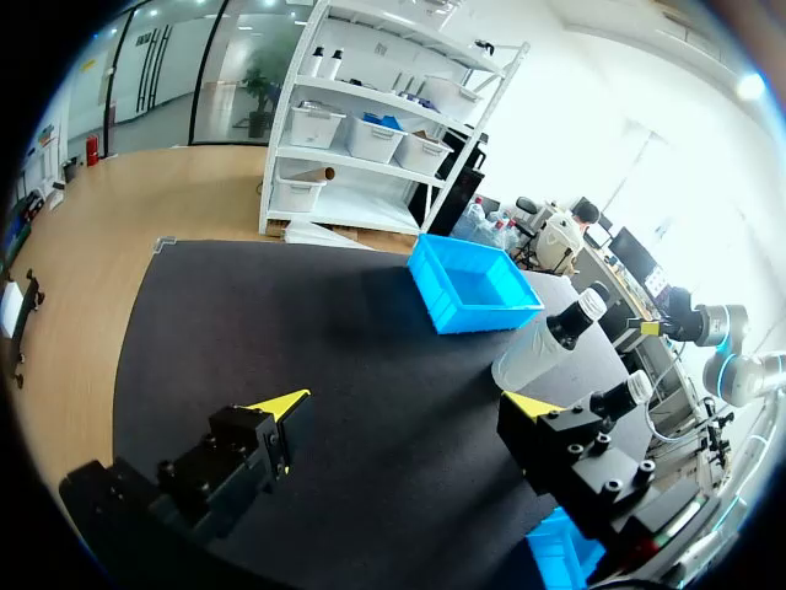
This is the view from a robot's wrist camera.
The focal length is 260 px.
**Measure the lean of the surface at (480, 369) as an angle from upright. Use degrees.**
90

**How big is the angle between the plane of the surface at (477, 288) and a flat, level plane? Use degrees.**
2

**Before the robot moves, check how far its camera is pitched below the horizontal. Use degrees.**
41

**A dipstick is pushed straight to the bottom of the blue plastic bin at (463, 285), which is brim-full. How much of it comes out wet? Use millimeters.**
68

